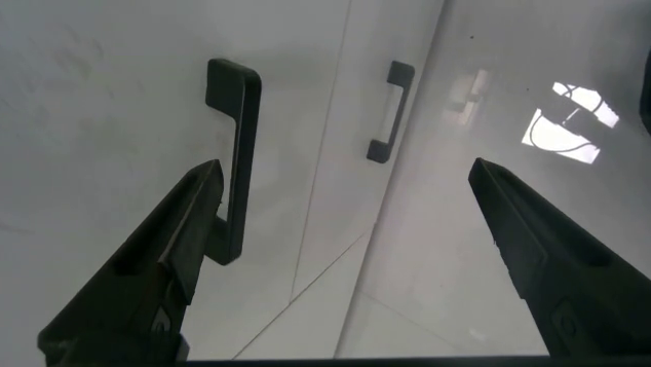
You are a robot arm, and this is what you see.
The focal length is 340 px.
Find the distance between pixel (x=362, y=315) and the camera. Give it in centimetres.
69.9 cm
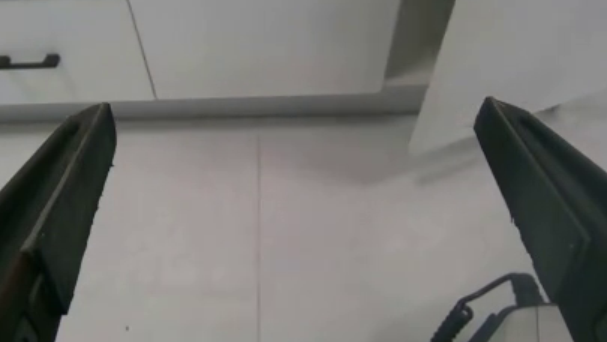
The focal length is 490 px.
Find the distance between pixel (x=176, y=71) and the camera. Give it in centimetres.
77.0 cm
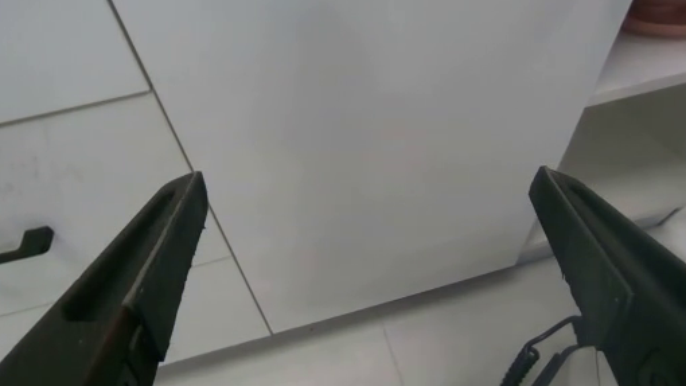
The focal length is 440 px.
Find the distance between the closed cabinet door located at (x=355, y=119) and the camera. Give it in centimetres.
36.2 cm
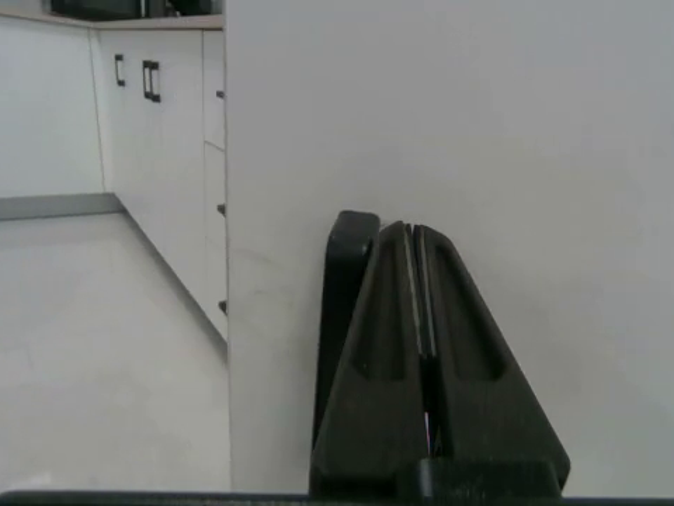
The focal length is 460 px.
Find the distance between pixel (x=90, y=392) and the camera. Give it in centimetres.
111.4 cm
